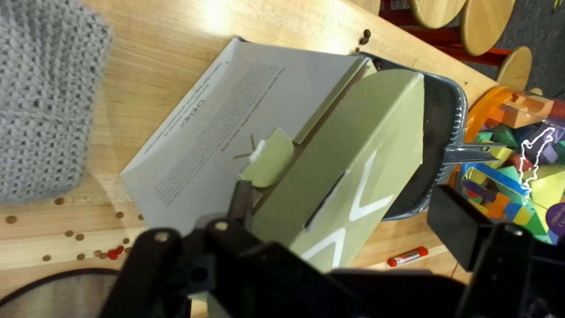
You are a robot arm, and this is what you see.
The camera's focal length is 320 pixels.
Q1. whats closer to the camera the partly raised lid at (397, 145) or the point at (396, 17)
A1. the partly raised lid at (397, 145)

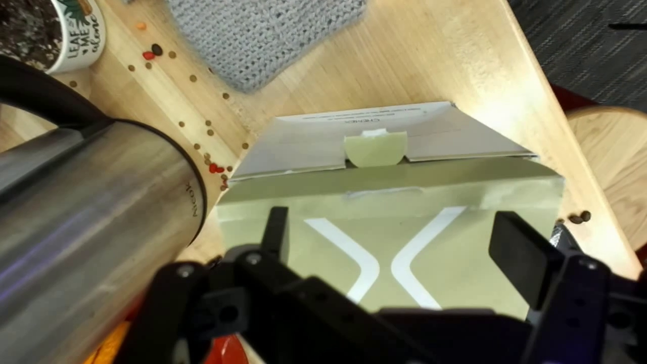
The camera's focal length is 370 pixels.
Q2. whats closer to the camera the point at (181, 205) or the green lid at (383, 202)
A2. the green lid at (383, 202)

